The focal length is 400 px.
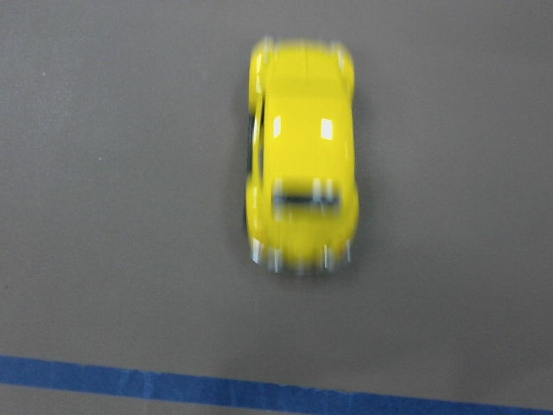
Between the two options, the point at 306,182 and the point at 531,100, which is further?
the point at 531,100

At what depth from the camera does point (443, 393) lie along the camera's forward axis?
0.178 meters

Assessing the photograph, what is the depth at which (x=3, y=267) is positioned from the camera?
0.588 ft

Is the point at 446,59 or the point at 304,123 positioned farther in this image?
the point at 446,59

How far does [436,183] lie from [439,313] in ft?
0.211

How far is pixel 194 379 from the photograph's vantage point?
0.173 m

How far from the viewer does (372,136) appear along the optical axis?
209 millimetres

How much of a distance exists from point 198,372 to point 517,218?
6.76 inches

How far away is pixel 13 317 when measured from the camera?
0.174m

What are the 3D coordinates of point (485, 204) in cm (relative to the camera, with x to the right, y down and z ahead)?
(10.6, -0.2, 20.4)

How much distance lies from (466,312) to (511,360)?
0.029 metres

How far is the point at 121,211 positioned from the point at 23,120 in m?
0.070

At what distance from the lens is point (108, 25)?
0.704 ft

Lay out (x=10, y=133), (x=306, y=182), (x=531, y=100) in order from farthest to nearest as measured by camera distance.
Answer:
(x=531, y=100), (x=10, y=133), (x=306, y=182)

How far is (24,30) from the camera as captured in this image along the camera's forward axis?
212 mm

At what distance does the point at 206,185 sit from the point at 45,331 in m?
0.095

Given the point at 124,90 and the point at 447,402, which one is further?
the point at 124,90

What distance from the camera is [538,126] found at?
21.5 cm

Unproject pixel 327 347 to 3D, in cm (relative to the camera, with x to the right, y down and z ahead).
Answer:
(2.3, 6.2, 18.0)

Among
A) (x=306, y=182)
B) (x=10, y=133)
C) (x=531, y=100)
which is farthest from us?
(x=531, y=100)

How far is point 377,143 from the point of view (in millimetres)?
208

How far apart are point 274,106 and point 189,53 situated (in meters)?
0.065

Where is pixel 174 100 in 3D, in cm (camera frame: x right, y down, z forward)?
(-5.2, -5.6, 20.7)
